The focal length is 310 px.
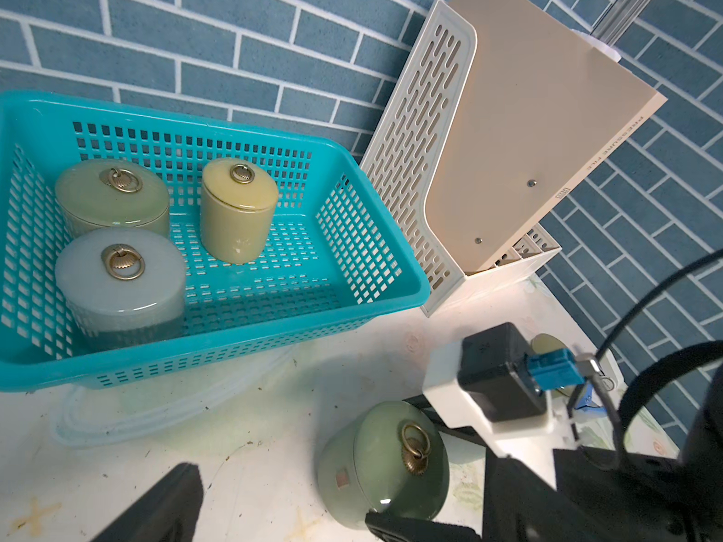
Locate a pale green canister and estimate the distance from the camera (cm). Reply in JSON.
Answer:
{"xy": [113, 195], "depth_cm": 24.9}

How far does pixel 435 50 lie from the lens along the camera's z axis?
15.74 inches

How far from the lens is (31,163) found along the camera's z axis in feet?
0.861

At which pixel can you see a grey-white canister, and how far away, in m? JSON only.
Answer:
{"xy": [121, 281], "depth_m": 0.210}

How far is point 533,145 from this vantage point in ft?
1.185

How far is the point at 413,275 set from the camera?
347mm

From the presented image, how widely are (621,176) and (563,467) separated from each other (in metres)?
0.660

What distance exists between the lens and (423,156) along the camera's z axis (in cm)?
43.8

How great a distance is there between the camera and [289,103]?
449 mm

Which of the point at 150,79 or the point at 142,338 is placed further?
the point at 150,79

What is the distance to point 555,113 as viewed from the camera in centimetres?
34.1

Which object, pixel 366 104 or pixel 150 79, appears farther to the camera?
pixel 366 104

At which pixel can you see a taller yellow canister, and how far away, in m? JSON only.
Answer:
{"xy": [238, 210], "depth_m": 0.316}

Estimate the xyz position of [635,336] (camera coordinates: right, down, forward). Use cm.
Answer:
(53.8, 12.3, 62.8)

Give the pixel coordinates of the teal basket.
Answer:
(202, 362)

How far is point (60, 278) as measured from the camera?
0.655ft

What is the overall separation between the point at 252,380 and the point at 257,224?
15.6cm

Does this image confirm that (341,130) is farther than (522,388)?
Yes

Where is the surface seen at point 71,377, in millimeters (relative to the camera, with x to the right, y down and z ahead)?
(-159, 54, 158)

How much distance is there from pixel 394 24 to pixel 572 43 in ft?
0.737

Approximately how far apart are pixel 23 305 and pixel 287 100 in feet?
1.216
